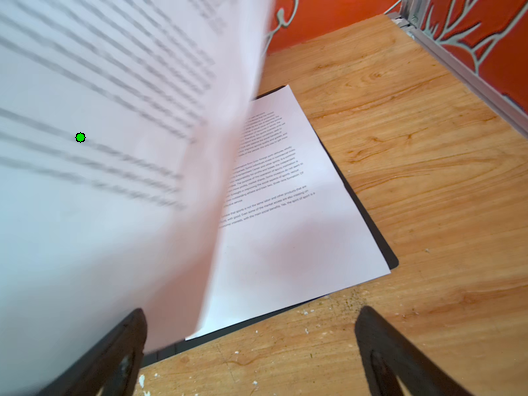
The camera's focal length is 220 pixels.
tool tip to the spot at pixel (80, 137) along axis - 0.9 inches.
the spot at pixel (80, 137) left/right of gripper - Left.
